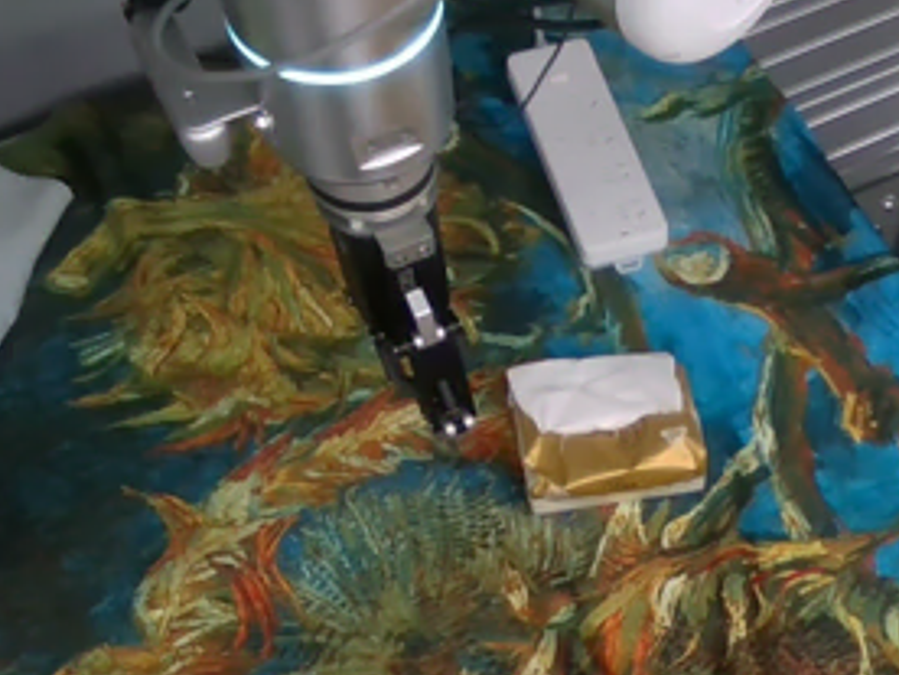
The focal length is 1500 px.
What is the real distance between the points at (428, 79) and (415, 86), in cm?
0.9
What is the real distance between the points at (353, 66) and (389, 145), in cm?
5.5
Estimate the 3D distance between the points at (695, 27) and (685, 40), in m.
0.007
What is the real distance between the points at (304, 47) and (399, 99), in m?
0.056
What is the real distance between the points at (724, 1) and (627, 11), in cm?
4.3
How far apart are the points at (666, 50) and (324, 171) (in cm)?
19.1
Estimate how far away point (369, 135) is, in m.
0.714
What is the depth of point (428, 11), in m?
0.685
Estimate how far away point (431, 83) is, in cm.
71.7
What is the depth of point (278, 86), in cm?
69.5
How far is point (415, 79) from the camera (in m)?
0.704
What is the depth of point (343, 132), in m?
0.709
